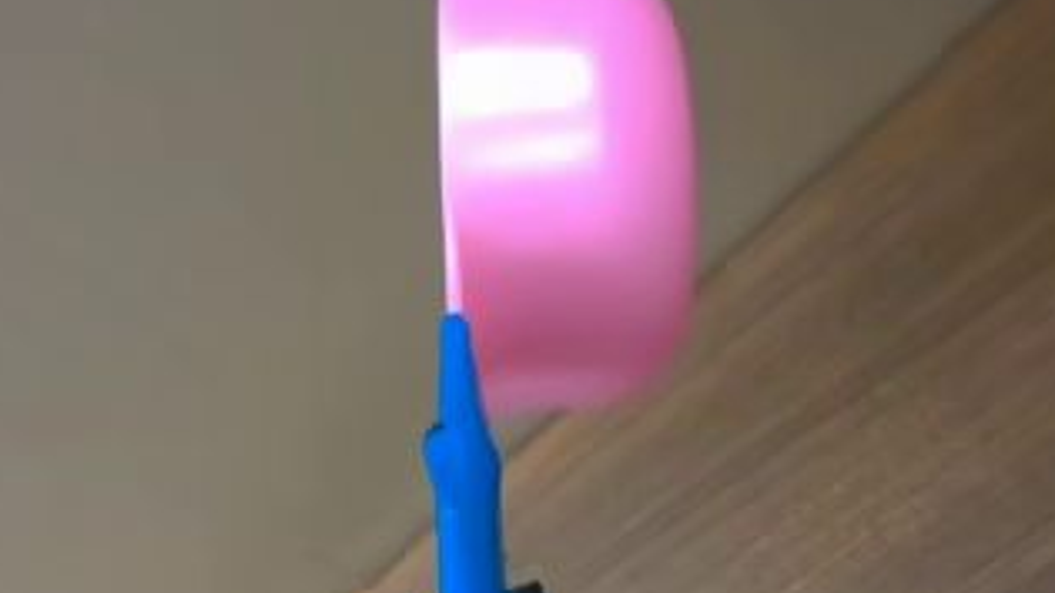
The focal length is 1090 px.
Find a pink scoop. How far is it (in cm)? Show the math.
Position in the image: (567, 169)
Edges: (443, 175), (694, 175)
Size in pixels = 694 − 443 = 251 px
True size ≈ 3.3 cm
Distance = focal length × true size / size in pixels = 1090 × 3.3 / 251 = 14.3 cm
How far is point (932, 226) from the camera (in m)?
0.51
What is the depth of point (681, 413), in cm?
56.3
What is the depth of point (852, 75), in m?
0.54
